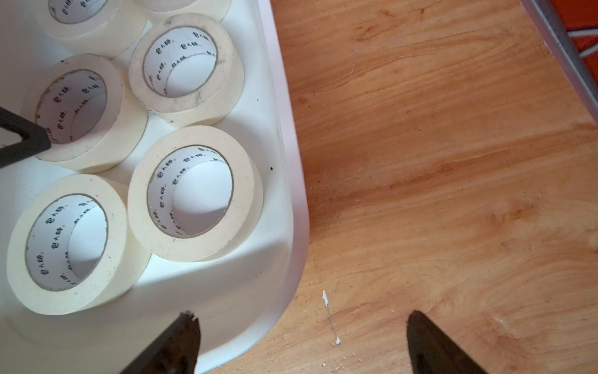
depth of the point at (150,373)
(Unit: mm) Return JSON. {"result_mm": 68}
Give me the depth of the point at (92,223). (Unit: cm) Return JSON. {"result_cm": 21.2}
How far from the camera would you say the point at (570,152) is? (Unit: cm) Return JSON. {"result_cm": 23.0}
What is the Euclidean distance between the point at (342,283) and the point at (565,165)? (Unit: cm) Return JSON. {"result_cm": 23.4}
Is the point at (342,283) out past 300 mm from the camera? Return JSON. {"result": false}
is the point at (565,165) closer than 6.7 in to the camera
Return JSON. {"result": false}
